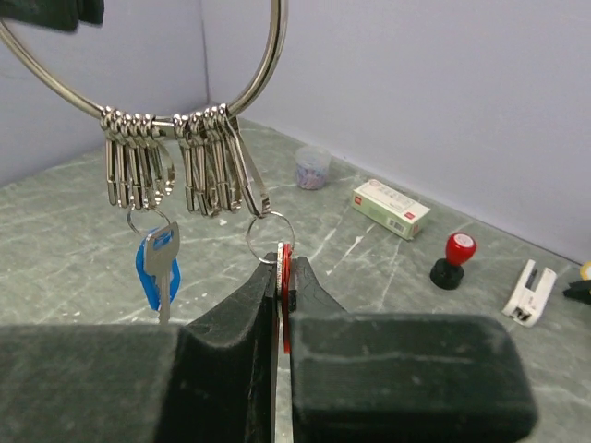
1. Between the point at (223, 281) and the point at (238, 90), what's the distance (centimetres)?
51.5 cm
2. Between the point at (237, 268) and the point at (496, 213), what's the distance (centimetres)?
43.8 cm
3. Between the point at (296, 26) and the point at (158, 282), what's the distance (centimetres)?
61.9 cm
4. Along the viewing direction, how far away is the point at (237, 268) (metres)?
0.487 m
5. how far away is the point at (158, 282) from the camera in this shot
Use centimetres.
16.4 cm
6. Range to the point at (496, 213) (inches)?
24.0 in
